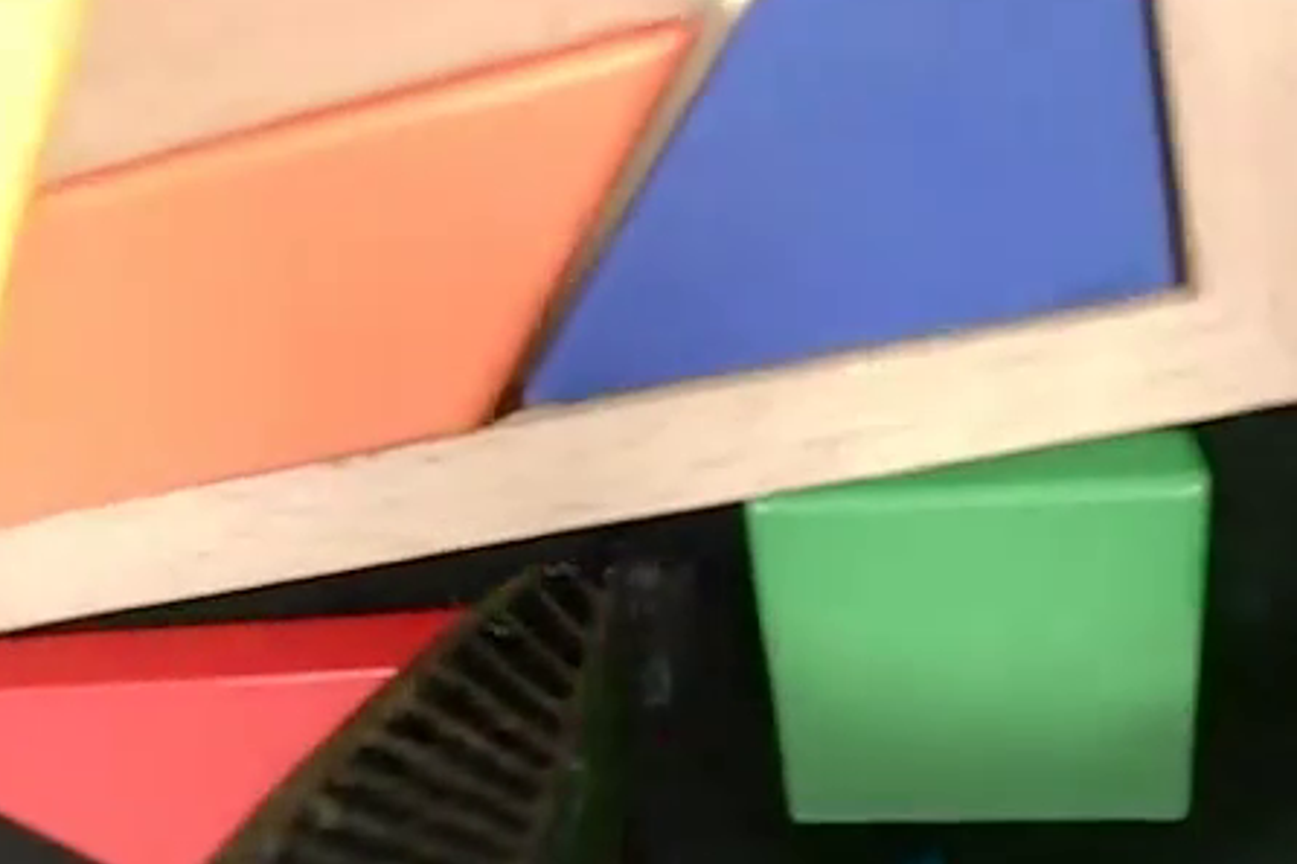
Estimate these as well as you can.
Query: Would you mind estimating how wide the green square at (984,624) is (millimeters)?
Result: I'd say 37 millimeters.
